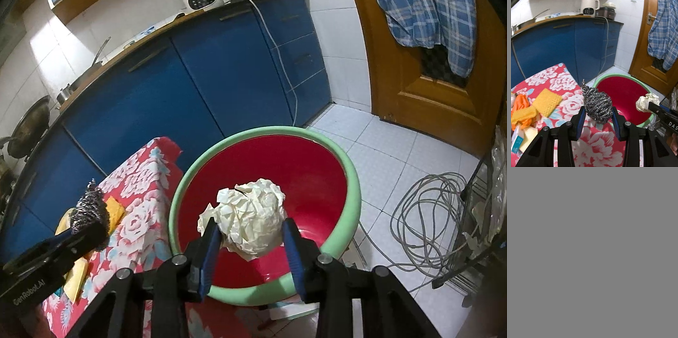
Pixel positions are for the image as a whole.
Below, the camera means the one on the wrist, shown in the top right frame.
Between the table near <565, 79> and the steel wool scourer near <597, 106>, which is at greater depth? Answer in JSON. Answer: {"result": "table"}
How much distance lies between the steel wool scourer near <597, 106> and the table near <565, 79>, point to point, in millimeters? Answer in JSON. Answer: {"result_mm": 223}
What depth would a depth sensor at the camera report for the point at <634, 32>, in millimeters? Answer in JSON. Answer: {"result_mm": 831}
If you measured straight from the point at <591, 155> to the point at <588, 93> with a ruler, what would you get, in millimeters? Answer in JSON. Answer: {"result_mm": 136}
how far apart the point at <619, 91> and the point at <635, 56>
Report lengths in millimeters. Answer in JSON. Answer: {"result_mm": 843}
